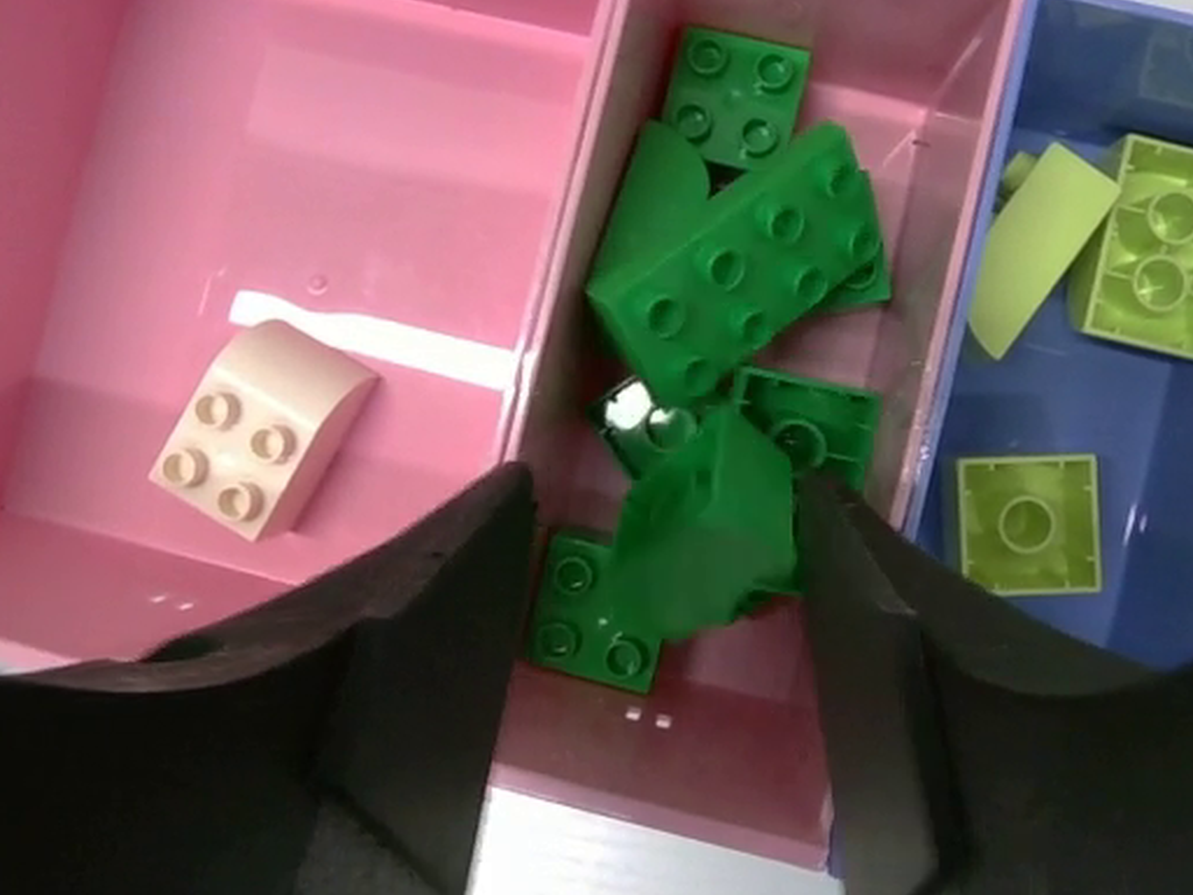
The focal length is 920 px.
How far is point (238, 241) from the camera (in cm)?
24.1
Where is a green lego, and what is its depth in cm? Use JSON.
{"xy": [732, 103], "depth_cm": 21.6}
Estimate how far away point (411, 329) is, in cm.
23.9
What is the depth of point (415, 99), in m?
0.24
